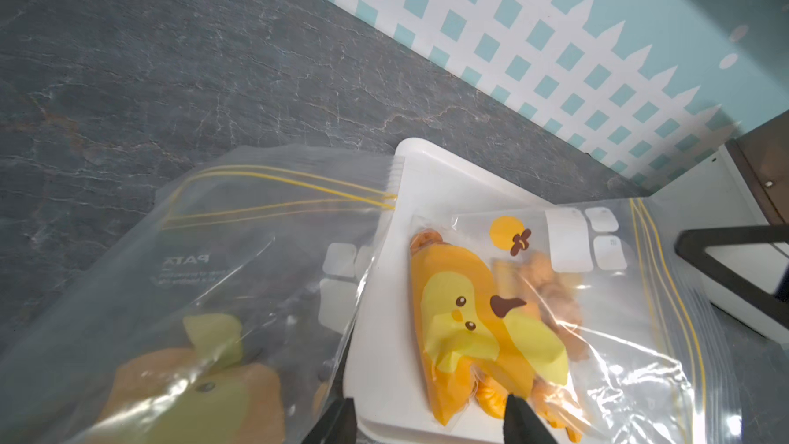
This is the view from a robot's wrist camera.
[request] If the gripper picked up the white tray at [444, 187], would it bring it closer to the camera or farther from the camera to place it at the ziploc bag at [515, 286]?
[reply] Closer
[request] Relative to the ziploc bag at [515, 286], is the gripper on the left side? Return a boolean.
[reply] True
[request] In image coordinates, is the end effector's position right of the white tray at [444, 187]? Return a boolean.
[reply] False
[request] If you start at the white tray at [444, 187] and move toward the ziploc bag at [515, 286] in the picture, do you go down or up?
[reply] Down
